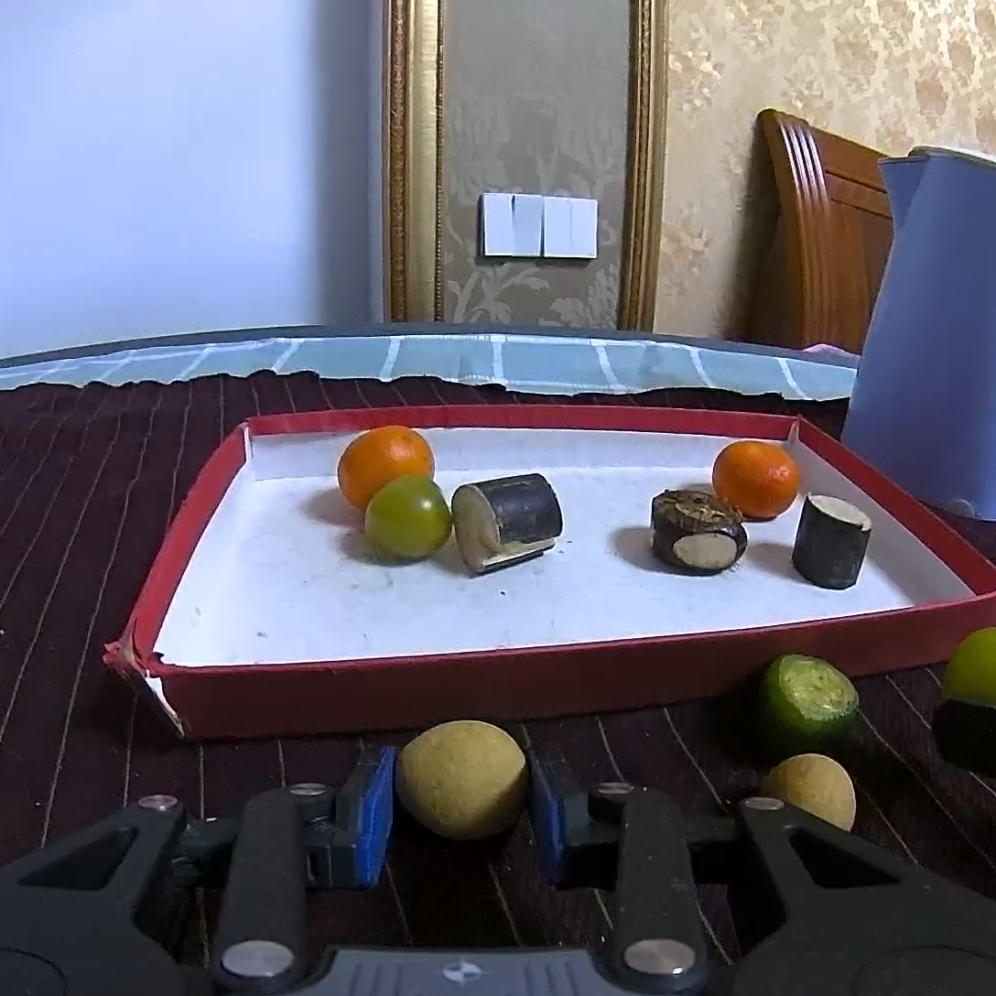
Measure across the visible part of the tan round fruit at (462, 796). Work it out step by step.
Actual size: about 2.7 cm
Edges: (462, 720), (462, 841)
Apparent size = 841 - 720 = 121 px
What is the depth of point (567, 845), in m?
0.100
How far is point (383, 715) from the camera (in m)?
0.190
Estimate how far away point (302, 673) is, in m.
0.174
